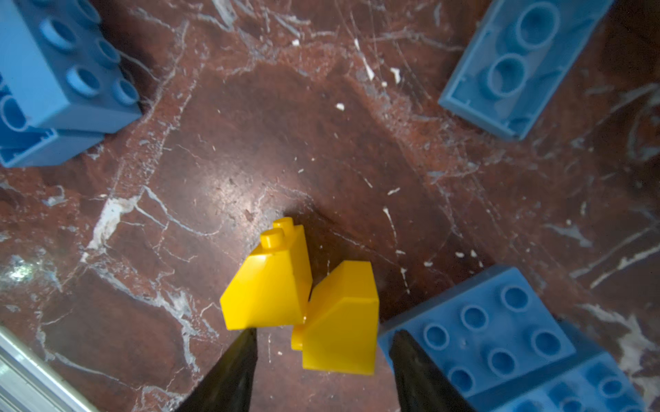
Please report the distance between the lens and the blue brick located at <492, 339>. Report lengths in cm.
9.7 centimetres

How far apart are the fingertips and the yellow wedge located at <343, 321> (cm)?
1.6 centimetres

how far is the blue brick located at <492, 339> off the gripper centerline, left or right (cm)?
Right by 7.3 centimetres

